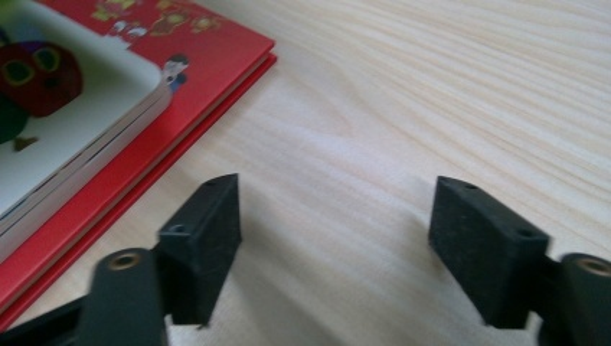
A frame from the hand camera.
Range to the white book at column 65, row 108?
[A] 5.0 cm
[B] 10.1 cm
B
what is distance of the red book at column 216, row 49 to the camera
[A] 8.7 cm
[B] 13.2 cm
B
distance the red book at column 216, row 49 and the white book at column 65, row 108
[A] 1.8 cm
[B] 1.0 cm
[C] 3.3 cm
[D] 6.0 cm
D
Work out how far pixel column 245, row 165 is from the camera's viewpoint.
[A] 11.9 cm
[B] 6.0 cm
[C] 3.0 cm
A
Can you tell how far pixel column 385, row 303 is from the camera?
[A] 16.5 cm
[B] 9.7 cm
B
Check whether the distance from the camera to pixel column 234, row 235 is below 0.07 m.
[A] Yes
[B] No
B
